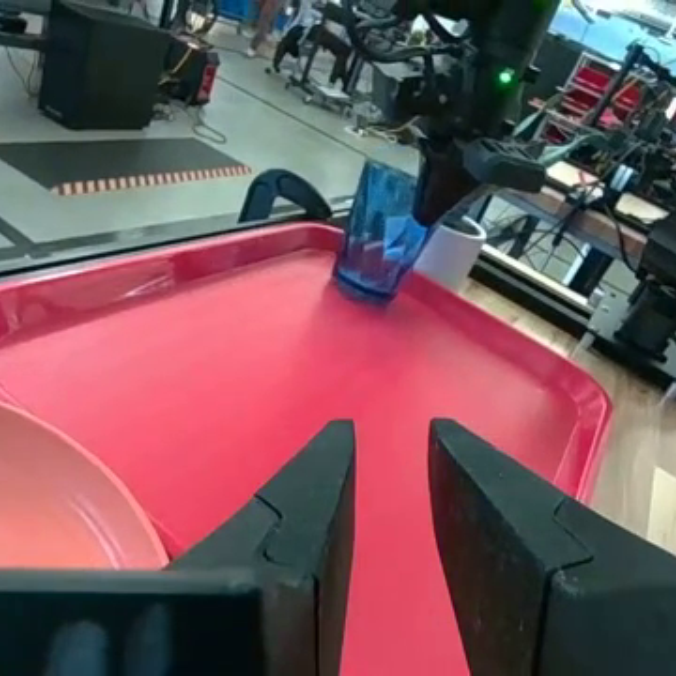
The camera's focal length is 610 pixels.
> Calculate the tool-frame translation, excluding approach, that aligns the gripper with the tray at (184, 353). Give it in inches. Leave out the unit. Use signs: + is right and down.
-4.6, 3.5
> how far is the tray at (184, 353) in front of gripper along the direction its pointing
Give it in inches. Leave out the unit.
11.1
